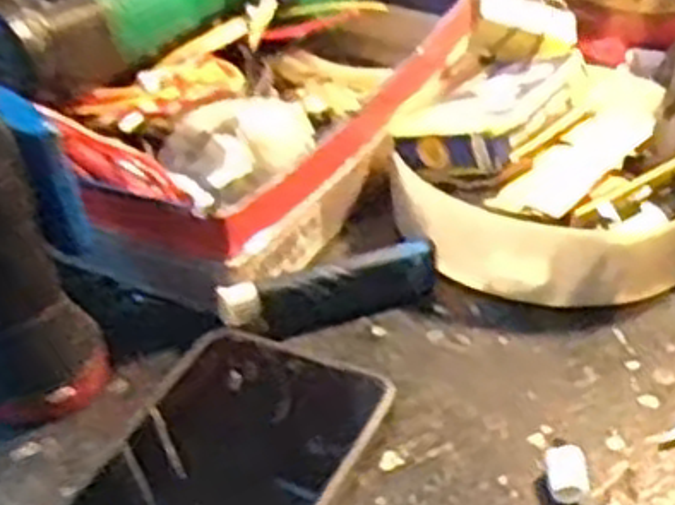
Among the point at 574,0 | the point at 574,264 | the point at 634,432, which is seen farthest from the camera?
the point at 574,0

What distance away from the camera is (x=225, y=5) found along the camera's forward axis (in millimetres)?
464

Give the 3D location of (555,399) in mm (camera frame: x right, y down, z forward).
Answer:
(75, 51, 369)

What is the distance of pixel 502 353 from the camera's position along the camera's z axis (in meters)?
0.391

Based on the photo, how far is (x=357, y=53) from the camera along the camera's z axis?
0.549 metres

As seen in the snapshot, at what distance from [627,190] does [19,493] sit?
0.234 m

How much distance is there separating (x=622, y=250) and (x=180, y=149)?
0.548 ft

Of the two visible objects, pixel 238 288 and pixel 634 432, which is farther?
pixel 238 288

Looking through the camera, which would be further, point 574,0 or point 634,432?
point 574,0

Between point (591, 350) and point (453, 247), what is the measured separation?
6.5cm

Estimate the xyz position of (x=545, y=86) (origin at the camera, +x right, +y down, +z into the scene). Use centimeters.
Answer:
(8.3, -6.7, 43.1)

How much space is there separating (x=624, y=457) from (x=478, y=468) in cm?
4.7

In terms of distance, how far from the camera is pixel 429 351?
39.4 centimetres

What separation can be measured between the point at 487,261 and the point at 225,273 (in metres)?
0.095

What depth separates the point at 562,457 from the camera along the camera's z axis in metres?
0.334

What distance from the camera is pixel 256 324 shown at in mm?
395

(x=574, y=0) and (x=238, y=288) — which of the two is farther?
(x=574, y=0)

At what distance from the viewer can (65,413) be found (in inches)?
15.22

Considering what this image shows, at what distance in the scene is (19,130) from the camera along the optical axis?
0.347 meters

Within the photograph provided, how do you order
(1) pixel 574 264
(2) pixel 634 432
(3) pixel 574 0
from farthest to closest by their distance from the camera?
(3) pixel 574 0 > (1) pixel 574 264 > (2) pixel 634 432

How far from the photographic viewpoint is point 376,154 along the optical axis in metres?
0.450

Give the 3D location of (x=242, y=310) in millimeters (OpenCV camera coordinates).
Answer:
(-33, 21, 394)

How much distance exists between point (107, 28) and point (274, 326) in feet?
0.409
